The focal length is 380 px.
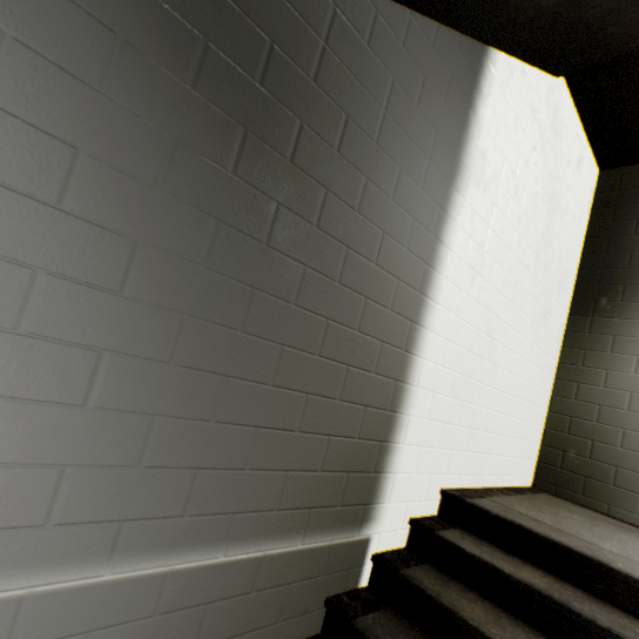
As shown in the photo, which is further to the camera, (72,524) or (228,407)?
(228,407)

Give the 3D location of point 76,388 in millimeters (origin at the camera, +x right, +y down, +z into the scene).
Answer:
(-672, 192, 1028)

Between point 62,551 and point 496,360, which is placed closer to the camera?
point 62,551

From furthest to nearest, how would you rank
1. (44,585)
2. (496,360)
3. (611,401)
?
(611,401)
(496,360)
(44,585)

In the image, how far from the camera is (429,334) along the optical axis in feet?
7.18

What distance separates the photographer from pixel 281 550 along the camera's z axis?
156cm

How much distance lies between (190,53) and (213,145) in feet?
0.83

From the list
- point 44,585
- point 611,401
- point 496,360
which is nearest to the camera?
point 44,585

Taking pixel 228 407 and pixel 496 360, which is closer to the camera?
pixel 228 407

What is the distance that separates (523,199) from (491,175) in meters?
0.55

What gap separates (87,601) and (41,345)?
2.56 ft

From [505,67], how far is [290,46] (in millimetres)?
1821

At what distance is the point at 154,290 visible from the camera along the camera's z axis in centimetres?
115

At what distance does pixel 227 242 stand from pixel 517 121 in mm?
2464

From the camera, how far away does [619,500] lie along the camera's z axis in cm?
315

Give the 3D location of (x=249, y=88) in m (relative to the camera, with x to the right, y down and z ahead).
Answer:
(-0.24, -0.78, 1.32)

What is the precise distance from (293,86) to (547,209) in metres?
2.72

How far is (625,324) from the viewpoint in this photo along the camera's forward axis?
351 centimetres

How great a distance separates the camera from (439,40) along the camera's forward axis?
6.63ft

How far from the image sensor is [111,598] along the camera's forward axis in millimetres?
1118

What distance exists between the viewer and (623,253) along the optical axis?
370 cm

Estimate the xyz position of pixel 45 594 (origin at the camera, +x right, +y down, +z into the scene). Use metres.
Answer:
(-0.76, 0.77, 1.00)

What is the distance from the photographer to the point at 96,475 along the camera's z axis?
3.52 ft
